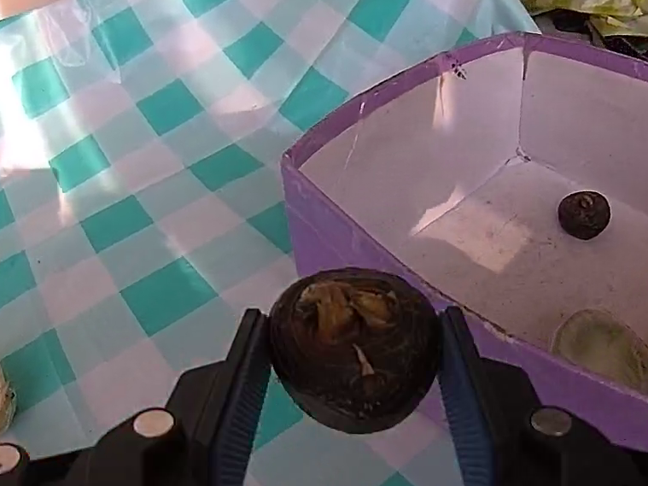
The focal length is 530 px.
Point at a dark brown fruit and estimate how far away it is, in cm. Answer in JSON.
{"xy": [355, 340], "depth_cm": 10.6}
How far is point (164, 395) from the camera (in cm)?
27.5
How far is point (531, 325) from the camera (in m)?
0.298
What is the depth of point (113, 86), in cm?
52.5
